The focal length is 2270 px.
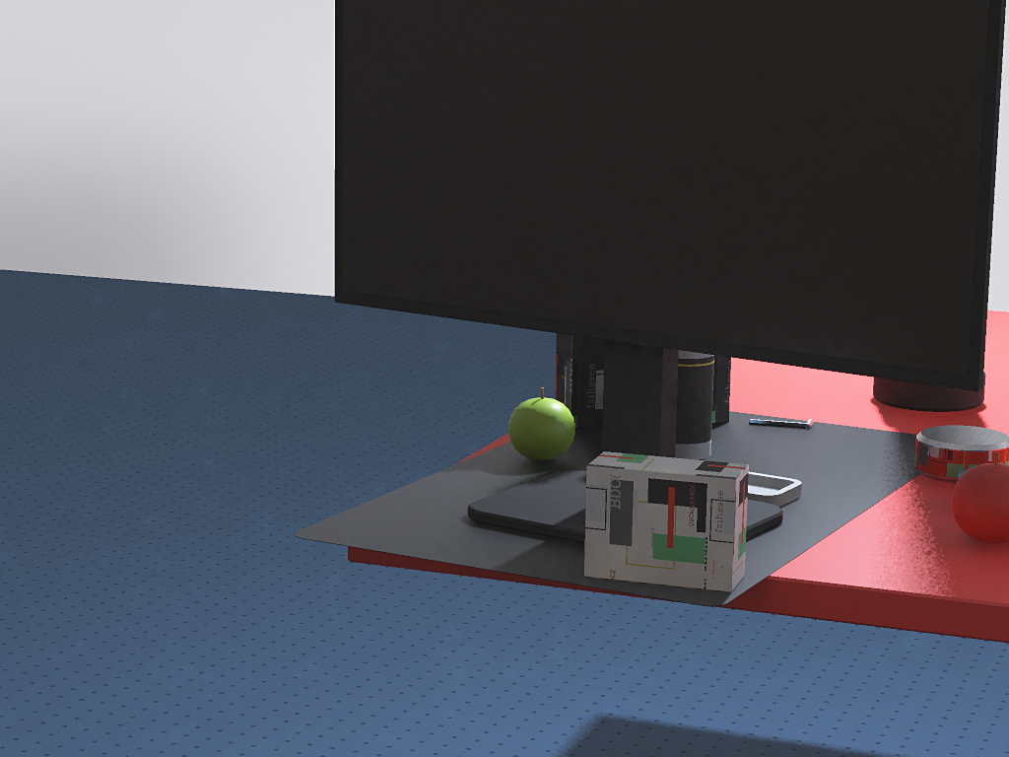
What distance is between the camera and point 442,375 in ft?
19.20

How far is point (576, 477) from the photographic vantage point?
1.94 meters

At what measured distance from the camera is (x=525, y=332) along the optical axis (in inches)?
254.12

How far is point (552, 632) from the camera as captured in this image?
3791 millimetres

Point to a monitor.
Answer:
(675, 190)

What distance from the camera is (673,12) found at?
1747 mm

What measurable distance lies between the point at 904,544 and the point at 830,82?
0.38 metres

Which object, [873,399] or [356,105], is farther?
[873,399]

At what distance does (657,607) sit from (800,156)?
2299 millimetres

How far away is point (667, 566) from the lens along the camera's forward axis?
1.67 m

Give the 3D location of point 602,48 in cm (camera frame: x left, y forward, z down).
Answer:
(-7.7, 178.8, -26.0)

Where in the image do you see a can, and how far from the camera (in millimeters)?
(958, 450), 1975 millimeters

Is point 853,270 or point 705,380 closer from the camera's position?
point 853,270

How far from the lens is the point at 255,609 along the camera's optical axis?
12.752 feet

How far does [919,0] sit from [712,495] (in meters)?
0.39

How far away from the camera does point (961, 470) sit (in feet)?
6.49

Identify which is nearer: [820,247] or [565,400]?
[820,247]

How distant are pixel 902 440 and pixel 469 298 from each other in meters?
0.49

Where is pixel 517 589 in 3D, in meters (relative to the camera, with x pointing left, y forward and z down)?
(-0.024, 4.023, 0.374)
